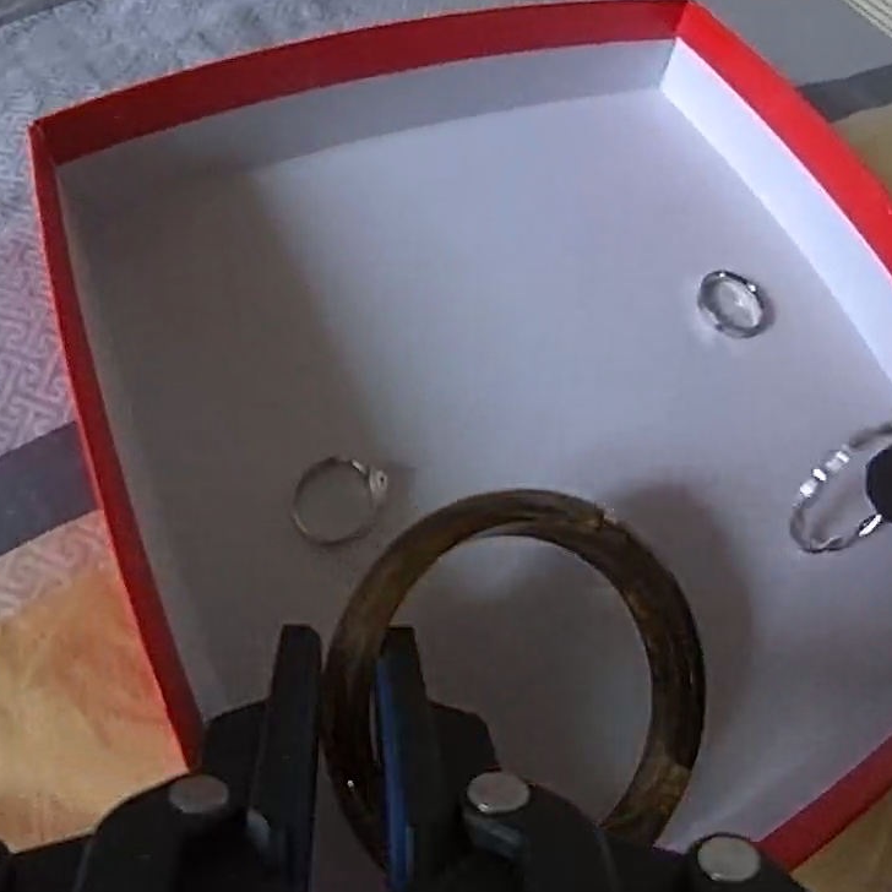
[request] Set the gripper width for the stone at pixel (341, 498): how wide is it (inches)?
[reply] 0.7 in
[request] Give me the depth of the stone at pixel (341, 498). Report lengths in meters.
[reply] 0.158 m
